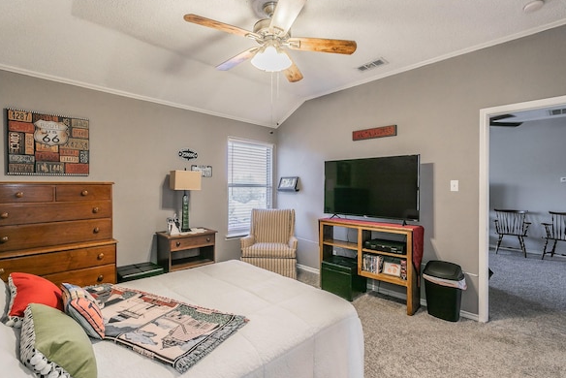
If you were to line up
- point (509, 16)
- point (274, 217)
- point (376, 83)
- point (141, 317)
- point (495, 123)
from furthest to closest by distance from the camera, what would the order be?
1. point (495, 123)
2. point (274, 217)
3. point (376, 83)
4. point (509, 16)
5. point (141, 317)

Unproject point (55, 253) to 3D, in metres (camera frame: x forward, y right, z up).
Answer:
(2.62, -2.08, -0.59)

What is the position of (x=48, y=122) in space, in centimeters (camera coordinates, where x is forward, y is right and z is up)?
(297, -244, 70)

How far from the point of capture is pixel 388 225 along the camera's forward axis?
3147mm

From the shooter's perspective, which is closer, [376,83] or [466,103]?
[466,103]

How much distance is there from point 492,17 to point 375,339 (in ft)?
9.75

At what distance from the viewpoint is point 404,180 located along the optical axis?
3.10m

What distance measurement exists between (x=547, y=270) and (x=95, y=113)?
6933 mm

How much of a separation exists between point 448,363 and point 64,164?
13.4ft

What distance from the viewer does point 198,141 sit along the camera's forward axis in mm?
4132

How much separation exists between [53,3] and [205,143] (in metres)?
2.24

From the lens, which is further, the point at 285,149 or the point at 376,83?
the point at 285,149

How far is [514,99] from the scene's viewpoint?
259 cm

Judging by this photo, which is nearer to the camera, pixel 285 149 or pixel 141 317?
pixel 141 317

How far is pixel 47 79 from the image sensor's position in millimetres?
2978

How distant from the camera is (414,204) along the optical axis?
119 inches

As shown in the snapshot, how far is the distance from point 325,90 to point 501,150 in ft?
16.4

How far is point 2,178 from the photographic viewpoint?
2.78m

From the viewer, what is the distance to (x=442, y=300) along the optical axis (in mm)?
2798

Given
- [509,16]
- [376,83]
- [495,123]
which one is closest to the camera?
[509,16]

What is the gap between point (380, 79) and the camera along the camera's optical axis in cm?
354

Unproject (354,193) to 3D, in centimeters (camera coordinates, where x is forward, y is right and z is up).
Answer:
(357, 92, -5)

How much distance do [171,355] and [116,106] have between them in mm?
3222
